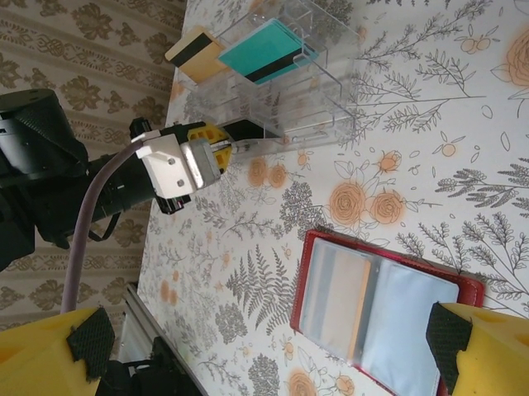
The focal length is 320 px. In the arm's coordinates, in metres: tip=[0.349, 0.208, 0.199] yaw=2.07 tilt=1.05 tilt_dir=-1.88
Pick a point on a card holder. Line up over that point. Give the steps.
Card holder: at (388, 322)
Spot straight below the gripper: (486, 292)
Gap right in the image ~ -0.071 m
Gap up in the image ~ -0.023 m
Image right, in the arm's axes = (cos(yaw), sin(yaw)) = (cos(2.07), sin(2.07)) = (-0.479, 0.878)
Image up, in the arm's axes = (-sin(yaw), cos(yaw)) = (-0.878, -0.479)
Move = gap right * image right + gap up * image up = -0.071 * (-0.479, 0.878) + (-0.023) * (-0.878, -0.479) = (0.054, -0.051) m
Goal = tip + move = (0.349, 0.208) + (0.054, -0.051) = (0.403, 0.157) m
Distance to move = sqrt(0.054**2 + (-0.051)**2) = 0.074 m
Lined up before moving (within 0.02 m)? 0.074 >= 0.02, so no
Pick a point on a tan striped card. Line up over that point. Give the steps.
Tan striped card: at (192, 51)
Spot straight below the gripper: (486, 292)
Gap right in the image ~ -0.207 m
Gap up in the image ~ 0.254 m
Image right, in the arm's axes = (cos(yaw), sin(yaw)) = (cos(2.07), sin(2.07)) = (-0.479, 0.878)
Image up, in the arm's axes = (-sin(yaw), cos(yaw)) = (-0.878, -0.479)
Move = gap right * image right + gap up * image up = -0.207 * (-0.479, 0.878) + 0.254 * (-0.878, -0.479) = (-0.124, -0.303) m
Goal = tip + move = (0.349, 0.208) + (-0.124, -0.303) = (0.225, -0.095) m
Distance to move = sqrt((-0.124)**2 + (-0.303)**2) = 0.327 m
Lined up before moving (within 0.02 m)? 0.327 >= 0.02, so no
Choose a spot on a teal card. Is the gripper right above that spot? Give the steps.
Teal card: at (269, 51)
Spot straight below the gripper: (486, 292)
Gap right in the image ~ -0.110 m
Gap up in the image ~ 0.207 m
Image right, in the arm's axes = (cos(yaw), sin(yaw)) = (cos(2.07), sin(2.07)) = (-0.479, 0.878)
Image up, in the arm's axes = (-sin(yaw), cos(yaw)) = (-0.878, -0.479)
Move = gap right * image right + gap up * image up = -0.110 * (-0.479, 0.878) + 0.207 * (-0.878, -0.479) = (-0.129, -0.196) m
Goal = tip + move = (0.349, 0.208) + (-0.129, -0.196) = (0.220, 0.012) m
Distance to move = sqrt((-0.129)**2 + (-0.196)**2) = 0.235 m
Lined up (within 0.02 m)? 0.235 >= 0.02, so no
